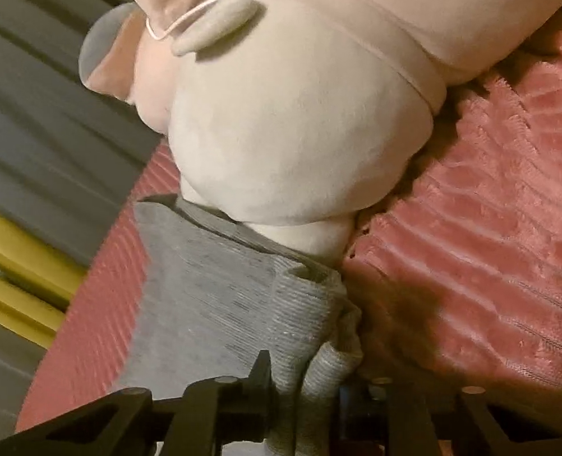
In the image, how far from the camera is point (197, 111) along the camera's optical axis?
185 mm

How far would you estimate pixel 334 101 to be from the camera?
0.158 meters

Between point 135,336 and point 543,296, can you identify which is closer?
point 543,296

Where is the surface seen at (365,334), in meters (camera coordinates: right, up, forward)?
(0.036, -0.045, 0.171)

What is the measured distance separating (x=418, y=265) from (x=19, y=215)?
1.332 metres

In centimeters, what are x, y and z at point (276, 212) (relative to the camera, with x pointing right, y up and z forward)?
(-0.2, 0.7, 18.6)

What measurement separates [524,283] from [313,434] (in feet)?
0.284

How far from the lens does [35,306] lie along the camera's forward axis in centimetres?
122.1

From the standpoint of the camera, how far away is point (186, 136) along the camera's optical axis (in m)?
0.195

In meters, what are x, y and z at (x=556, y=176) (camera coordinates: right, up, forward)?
(0.107, 0.022, 0.137)

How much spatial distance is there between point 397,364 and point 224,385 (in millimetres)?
88

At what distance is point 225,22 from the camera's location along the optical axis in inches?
6.29

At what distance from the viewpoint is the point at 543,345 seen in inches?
4.36

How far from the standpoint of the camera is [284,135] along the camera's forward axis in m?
0.165

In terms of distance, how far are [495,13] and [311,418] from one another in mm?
172

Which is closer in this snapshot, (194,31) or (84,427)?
(84,427)

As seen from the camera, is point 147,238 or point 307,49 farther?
point 147,238

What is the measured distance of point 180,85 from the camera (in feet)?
0.648

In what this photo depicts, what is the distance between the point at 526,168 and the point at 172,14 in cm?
25.0

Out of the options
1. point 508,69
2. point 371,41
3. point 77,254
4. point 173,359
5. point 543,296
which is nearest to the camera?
point 543,296

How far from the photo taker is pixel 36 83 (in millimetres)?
1092

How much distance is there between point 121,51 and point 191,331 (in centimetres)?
33.9

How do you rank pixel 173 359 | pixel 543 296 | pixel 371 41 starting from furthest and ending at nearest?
pixel 173 359, pixel 371 41, pixel 543 296
